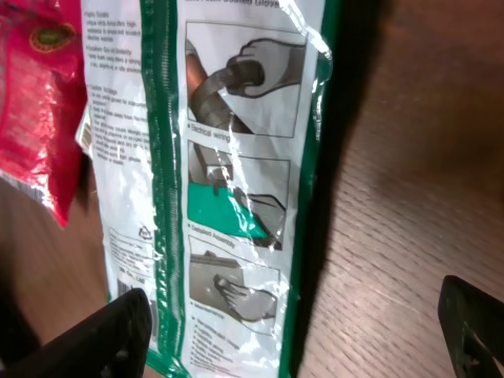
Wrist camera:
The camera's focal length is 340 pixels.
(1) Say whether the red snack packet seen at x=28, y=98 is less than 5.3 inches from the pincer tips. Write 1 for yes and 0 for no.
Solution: 0
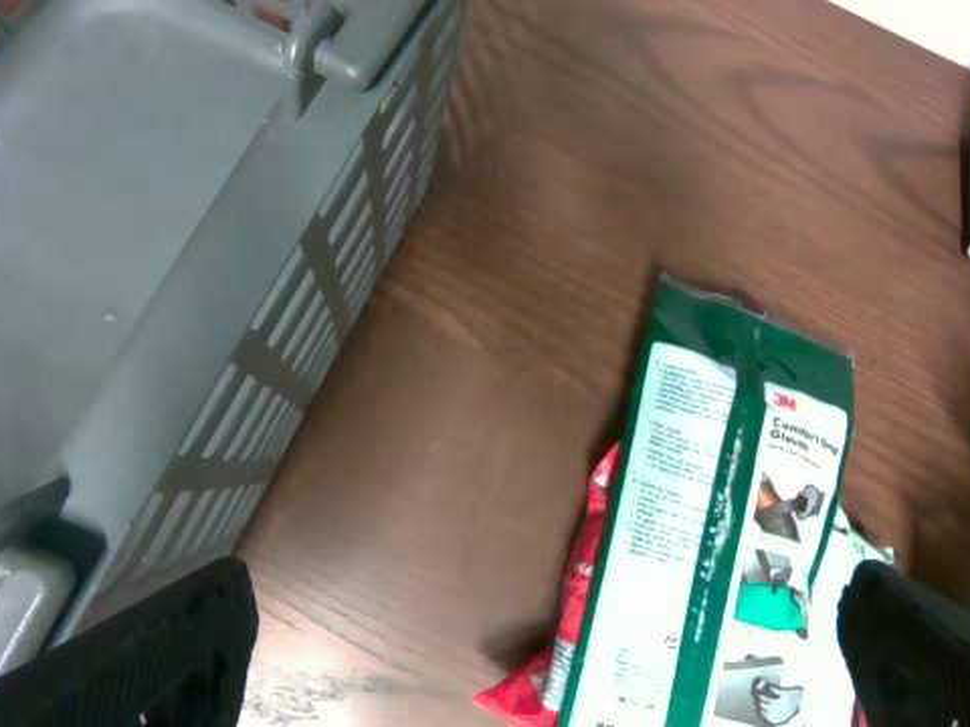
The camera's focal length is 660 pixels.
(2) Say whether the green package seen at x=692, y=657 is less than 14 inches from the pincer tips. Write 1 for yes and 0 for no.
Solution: 1
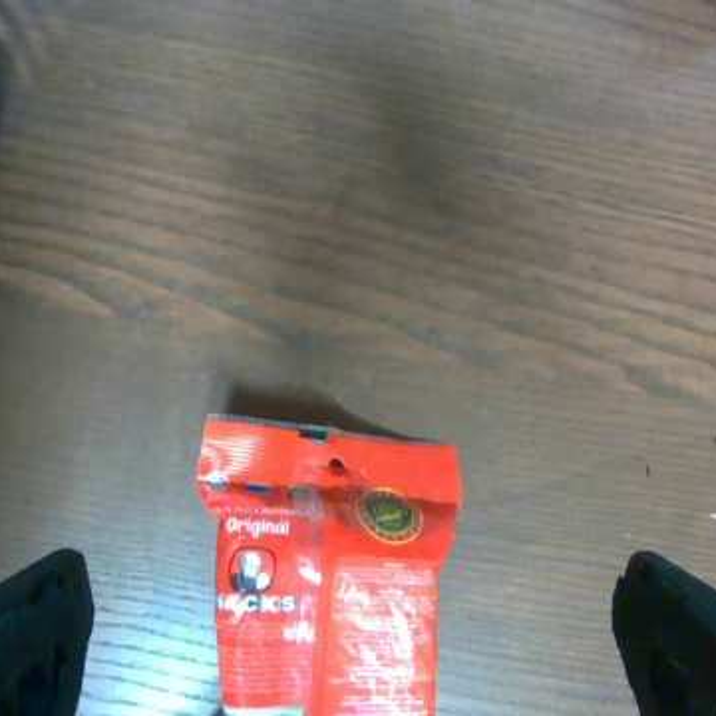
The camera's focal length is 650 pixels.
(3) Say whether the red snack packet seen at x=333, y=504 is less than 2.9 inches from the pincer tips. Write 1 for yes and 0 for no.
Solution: 0
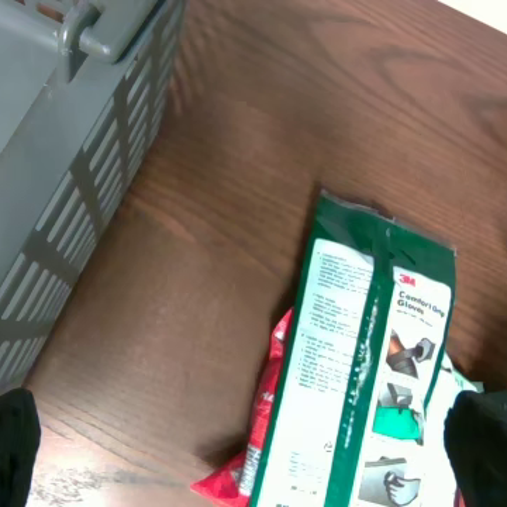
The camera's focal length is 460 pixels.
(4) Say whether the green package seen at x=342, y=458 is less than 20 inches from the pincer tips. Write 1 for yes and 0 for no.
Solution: 1
